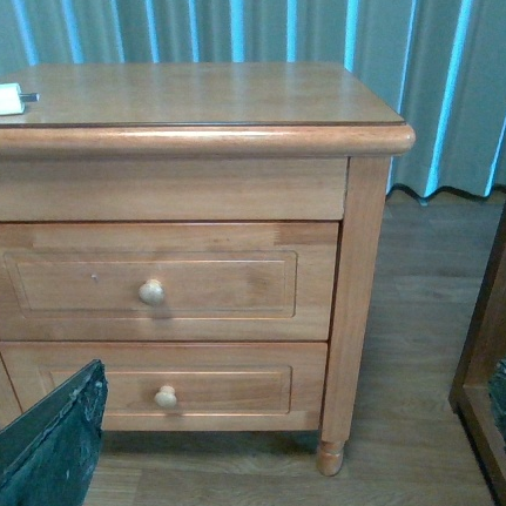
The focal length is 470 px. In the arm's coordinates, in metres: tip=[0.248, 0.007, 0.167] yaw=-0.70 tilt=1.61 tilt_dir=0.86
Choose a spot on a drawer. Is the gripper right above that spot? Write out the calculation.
Drawer: pixel (53, 281)
Going straight down, the gripper lands: below the image
Error right in the image ≈ -0.214 m
Error up in the image ≈ 0.340 m
Image right, in the arm's axes = (cos(yaw), sin(yaw)) = (cos(-0.70), sin(-0.70)) = (0.765, -0.644)
Image up, in the arm's axes = (-sin(yaw), cos(yaw)) = (0.644, 0.765)
Move = error right * image right + error up * image up = -0.214 * (0.765, -0.644) + 0.340 * (0.644, 0.765) = (0.055, 0.398) m
Target = tip + move = (0.248, 0.007) + (0.055, 0.398) = (0.303, 0.405) m
Distance to move = sqrt(0.055^2 + 0.398^2) = 0.402 m
Lined up (within 0.02 m)? 0.402 >= 0.02, so no
